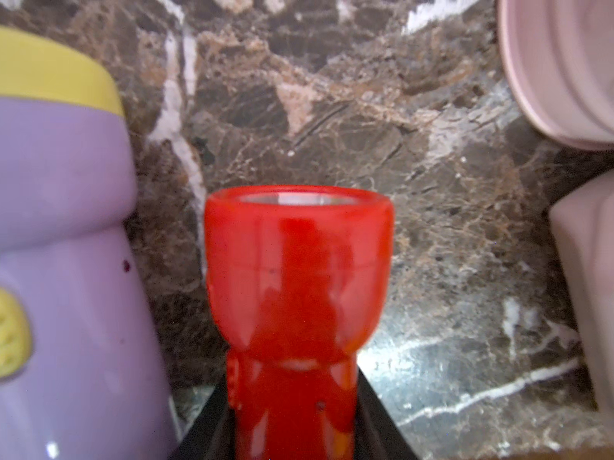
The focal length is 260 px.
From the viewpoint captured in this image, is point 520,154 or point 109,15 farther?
point 520,154

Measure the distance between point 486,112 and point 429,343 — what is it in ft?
0.276

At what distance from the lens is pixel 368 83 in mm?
85

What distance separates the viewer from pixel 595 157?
0.103m

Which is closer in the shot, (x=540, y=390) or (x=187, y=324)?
(x=187, y=324)

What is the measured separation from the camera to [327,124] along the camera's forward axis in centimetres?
8.5

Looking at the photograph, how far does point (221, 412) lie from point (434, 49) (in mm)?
119

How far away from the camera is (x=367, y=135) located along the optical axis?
0.088 meters

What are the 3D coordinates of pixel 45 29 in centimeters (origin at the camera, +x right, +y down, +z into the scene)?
(-7.3, -5.3, 6.8)

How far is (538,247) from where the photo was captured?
10.7 centimetres

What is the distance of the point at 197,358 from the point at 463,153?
118 mm

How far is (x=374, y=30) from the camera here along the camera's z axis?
8.2cm

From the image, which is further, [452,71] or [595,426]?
[595,426]

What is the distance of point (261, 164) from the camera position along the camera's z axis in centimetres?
8.4

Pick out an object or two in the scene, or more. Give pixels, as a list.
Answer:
- red flashlight (299, 271)

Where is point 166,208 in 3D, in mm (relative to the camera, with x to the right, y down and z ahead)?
(-46, -6, 82)

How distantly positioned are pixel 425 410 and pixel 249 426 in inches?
3.47

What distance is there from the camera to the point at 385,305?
101mm
